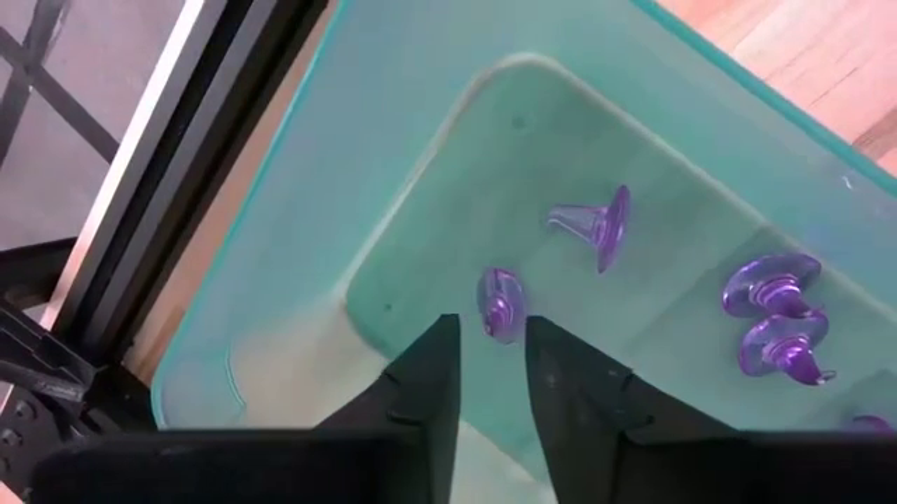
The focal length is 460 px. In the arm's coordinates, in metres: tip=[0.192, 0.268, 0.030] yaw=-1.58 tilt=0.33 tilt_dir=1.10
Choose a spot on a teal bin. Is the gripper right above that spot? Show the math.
Teal bin: at (484, 111)
Where the gripper would land: (516, 297)
Gap right in the picture ≈ -0.010 m
Gap up in the picture ≈ 0.055 m
Picture right, in the arm's axes = (cos(yaw), sin(yaw)) = (cos(-1.58), sin(-1.58)) = (-0.009, -1.000)
Picture up, in the arm's axes = (-sin(yaw), cos(yaw)) = (1.000, -0.009)
Move = gap right · picture right + gap up · picture up = -0.010 · (-0.009, -1.000) + 0.055 · (1.000, -0.009) = (0.055, 0.010) m
Goal = tip + move = (0.192, 0.268) + (0.055, 0.010) = (0.247, 0.278) m
Length of the move = √(0.055² + 0.010²) = 0.056 m
Lined up (within 0.02 m)? 0.056 ≥ 0.02, so no
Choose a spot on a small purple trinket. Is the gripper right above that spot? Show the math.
Small purple trinket: at (596, 223)
Where the gripper would land: (516, 297)
Gap right in the picture ≈ 0.023 m
Gap up in the picture ≈ 0.023 m
Picture right, in the arm's axes = (cos(yaw), sin(yaw)) = (cos(-1.58), sin(-1.58)) = (-0.009, -1.000)
Picture up, in the arm's axes = (-sin(yaw), cos(yaw)) = (1.000, -0.009)
Move = gap right · picture right + gap up · picture up = 0.023 · (-0.009, -1.000) + 0.023 · (1.000, -0.009) = (0.023, -0.023) m
Goal = tip + move = (0.192, 0.268) + (0.023, -0.023) = (0.215, 0.245) m
Length of the move = √(0.023² + (-0.023)²) = 0.033 m
Lined up (within 0.02 m)? 0.033 ≥ 0.02, so no
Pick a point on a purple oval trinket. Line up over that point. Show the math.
Purple oval trinket: at (764, 287)
Where the gripper would land: (516, 297)
Gap right in the picture ≈ 0.067 m
Gap up in the picture ≈ 0.008 m
Picture right, in the arm's axes = (cos(yaw), sin(yaw)) = (cos(-1.58), sin(-1.58)) = (-0.009, -1.000)
Picture up, in the arm's axes = (-sin(yaw), cos(yaw)) = (1.000, -0.009)
Move = gap right · picture right + gap up · picture up = 0.067 · (-0.009, -1.000) + 0.008 · (1.000, -0.009) = (0.007, -0.067) m
Goal = tip + move = (0.192, 0.268) + (0.007, -0.067) = (0.199, 0.201) m
Length of the move = √(0.007² + (-0.067)²) = 0.067 m
Already lined up (within 0.02 m)? 0.067 ≥ 0.02, so no
